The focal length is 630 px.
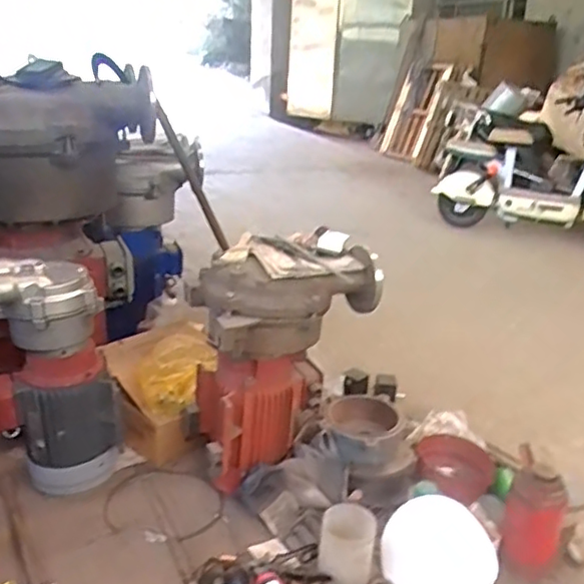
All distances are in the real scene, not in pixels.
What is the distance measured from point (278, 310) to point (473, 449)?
0.72 meters

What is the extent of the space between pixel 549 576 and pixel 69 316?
3.989ft

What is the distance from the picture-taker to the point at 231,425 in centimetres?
147.5

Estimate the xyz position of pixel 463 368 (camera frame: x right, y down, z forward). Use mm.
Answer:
(656, 292, 2410)

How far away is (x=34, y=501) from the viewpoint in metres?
1.52

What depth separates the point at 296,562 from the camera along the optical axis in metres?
1.37

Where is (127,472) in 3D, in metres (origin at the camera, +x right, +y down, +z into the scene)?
(-0.427, 0.468, 1.629)

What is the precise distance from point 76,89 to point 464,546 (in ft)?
4.45

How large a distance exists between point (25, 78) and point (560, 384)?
2.00 metres

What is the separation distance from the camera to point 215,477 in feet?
4.85

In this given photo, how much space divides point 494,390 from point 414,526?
3.249 feet

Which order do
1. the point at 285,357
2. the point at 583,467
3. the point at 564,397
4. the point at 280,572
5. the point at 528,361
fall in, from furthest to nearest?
1. the point at 528,361
2. the point at 564,397
3. the point at 583,467
4. the point at 285,357
5. the point at 280,572

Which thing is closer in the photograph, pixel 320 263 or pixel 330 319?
pixel 320 263

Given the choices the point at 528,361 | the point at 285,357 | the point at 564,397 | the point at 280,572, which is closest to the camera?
the point at 280,572

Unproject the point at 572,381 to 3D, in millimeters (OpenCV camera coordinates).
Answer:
(1044, 332, 2345)

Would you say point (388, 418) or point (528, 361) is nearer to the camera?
point (388, 418)

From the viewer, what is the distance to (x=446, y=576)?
1327mm

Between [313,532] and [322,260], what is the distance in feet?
2.05

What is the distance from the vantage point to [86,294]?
4.589 feet

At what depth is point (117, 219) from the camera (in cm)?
199.2

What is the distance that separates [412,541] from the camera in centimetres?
140.0

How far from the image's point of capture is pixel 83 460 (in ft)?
5.01

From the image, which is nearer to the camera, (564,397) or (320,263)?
(320,263)
